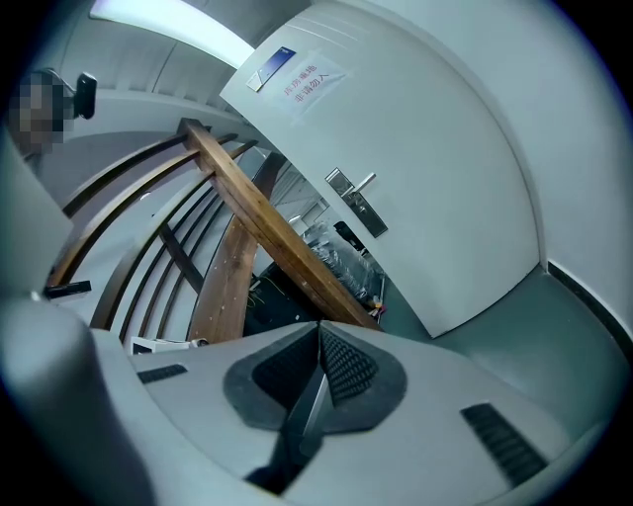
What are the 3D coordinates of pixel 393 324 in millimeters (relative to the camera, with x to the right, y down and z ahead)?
(650, 626, 1138)

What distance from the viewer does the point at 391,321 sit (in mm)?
1185

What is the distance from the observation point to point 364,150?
512 millimetres

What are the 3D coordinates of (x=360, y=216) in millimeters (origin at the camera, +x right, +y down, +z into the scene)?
(182, -152, 615)

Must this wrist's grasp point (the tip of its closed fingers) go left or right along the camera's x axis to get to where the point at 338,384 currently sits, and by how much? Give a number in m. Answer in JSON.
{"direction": "right", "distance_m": 0.020}

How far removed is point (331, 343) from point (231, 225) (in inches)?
33.88

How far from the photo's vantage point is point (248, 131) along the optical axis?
1300 mm

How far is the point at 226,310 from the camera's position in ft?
1.694

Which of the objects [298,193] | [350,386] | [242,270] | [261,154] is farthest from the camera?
[298,193]

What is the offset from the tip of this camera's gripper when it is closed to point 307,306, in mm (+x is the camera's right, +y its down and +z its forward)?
(-99, 484, 1311)

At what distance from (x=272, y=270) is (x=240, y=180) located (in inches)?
31.91

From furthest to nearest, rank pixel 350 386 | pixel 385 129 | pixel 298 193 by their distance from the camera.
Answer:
pixel 298 193
pixel 385 129
pixel 350 386

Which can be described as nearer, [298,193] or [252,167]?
[252,167]

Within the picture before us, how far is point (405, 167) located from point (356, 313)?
81.8 cm

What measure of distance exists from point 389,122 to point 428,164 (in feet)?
0.748

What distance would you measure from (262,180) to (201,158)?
59.6cm

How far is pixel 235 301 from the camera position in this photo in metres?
0.567

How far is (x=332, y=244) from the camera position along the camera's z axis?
1418 mm

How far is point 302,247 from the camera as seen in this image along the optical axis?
855mm

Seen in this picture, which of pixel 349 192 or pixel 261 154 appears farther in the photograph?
pixel 261 154

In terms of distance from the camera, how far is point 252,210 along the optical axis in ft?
2.507

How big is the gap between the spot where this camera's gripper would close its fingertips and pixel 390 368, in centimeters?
6.7

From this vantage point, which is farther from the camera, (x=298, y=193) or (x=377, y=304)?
(x=298, y=193)

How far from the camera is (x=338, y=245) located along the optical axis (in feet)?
4.859

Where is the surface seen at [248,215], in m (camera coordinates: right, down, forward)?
(-0.390, -0.206, 0.785)

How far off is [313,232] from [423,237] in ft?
3.155

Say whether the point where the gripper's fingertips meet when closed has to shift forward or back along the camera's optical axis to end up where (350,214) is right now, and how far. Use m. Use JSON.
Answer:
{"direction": "forward", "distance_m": 0.523}
